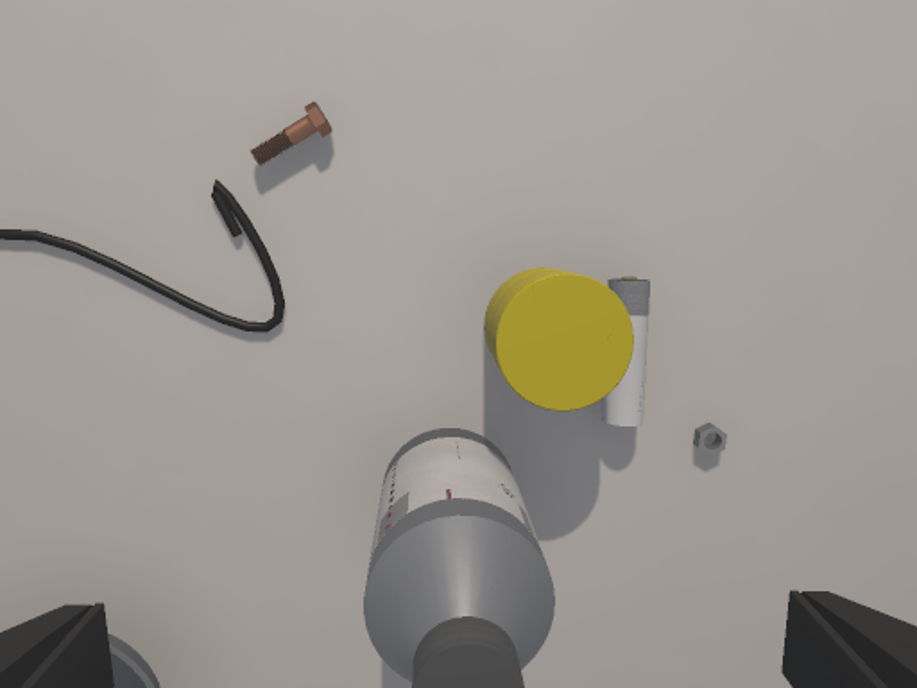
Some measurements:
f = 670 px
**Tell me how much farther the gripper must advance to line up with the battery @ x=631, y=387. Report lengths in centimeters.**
20.4 cm

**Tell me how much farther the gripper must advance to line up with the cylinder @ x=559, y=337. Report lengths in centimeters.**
17.1 cm

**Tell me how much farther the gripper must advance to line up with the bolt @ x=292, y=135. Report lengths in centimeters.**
21.2 cm

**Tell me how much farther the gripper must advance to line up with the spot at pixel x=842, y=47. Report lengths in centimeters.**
23.1 cm

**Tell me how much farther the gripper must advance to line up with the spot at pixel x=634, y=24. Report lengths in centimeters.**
22.9 cm

